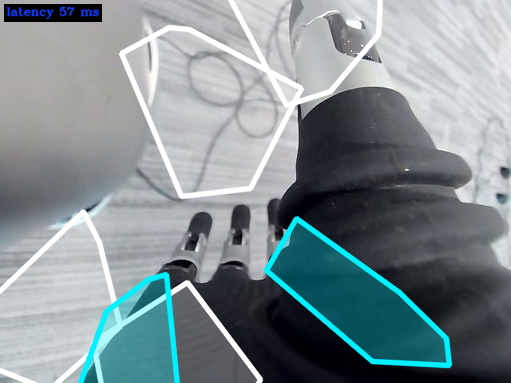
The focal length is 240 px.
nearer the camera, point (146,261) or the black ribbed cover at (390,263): black ribbed cover at (390,263)
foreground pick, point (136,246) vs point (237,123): point (136,246)
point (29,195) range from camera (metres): 0.164
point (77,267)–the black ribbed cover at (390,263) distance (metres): 0.678
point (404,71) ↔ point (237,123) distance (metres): 0.886
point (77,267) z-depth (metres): 0.537
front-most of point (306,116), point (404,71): point (306,116)
